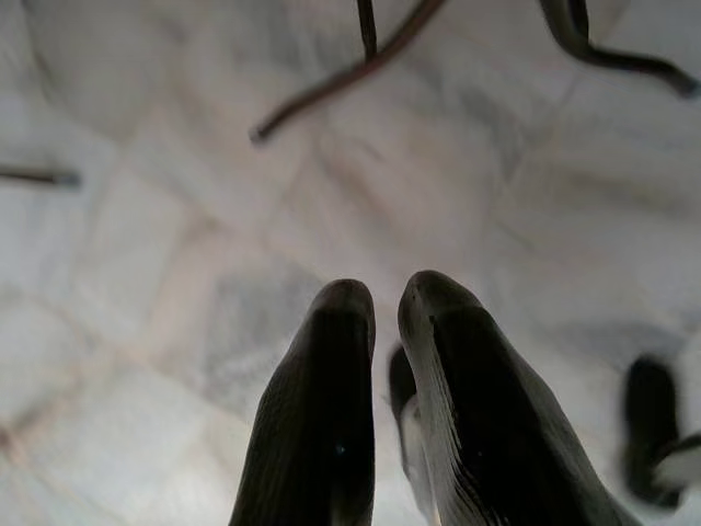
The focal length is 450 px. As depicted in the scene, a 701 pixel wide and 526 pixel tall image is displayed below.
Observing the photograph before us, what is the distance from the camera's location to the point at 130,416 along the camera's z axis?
2.280 ft

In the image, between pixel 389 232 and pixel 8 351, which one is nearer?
pixel 389 232

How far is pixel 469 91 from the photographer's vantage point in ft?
2.204

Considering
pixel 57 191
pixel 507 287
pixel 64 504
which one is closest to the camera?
pixel 507 287

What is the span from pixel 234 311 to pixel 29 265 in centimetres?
41.6

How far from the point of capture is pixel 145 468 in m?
0.687

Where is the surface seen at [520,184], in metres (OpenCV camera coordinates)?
(0.245, -0.115, 0.652)

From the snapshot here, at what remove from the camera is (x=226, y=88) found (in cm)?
78.2

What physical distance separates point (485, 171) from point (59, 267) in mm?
736

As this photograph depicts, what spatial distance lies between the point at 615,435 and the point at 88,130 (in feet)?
3.257

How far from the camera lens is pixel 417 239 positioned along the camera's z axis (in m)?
0.657

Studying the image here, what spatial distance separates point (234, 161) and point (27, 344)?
0.471 m

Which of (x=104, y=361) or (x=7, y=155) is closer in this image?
(x=104, y=361)

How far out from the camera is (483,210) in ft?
2.141

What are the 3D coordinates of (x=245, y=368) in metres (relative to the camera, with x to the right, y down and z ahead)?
(-0.165, 0.160, 0.673)

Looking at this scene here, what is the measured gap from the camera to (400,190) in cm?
66.6

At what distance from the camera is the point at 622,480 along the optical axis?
1.976 ft
